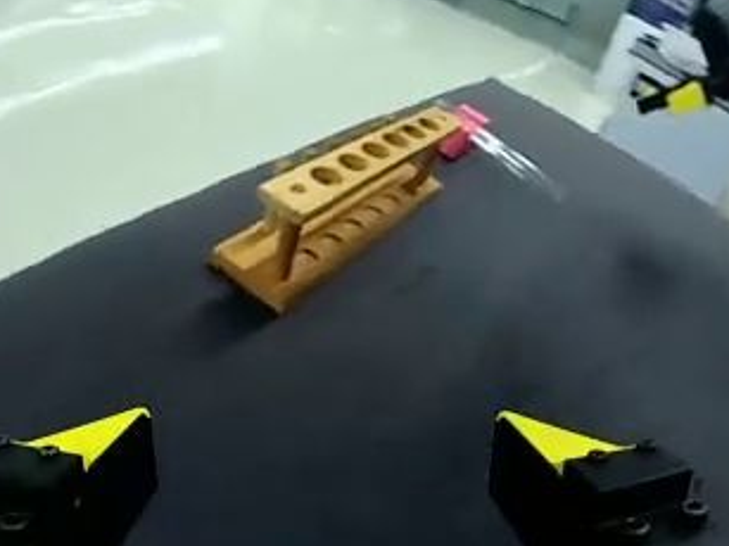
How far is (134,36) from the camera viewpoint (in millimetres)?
2780

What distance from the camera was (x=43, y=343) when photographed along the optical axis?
26.1 cm

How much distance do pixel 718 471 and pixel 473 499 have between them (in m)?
0.228

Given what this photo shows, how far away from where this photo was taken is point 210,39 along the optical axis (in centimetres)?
302.9

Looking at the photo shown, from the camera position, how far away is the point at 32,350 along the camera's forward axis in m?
0.255

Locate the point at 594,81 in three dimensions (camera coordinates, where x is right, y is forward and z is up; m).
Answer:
(2.393, 4.482, 1.917)

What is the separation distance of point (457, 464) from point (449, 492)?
2.0cm

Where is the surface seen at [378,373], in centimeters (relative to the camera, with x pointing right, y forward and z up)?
(0.9, 31.8, -6.5)

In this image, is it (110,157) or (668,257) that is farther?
(110,157)

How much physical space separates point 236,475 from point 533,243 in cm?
37.1

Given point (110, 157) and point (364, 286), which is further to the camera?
point (110, 157)

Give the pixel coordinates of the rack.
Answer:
(345, 205)

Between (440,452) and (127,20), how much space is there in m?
3.761

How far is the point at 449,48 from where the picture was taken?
3.984 metres

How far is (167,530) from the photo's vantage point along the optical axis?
20.6 cm

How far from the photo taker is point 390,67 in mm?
3360

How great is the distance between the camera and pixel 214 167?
1911 millimetres

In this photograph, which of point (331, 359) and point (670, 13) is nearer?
point (331, 359)
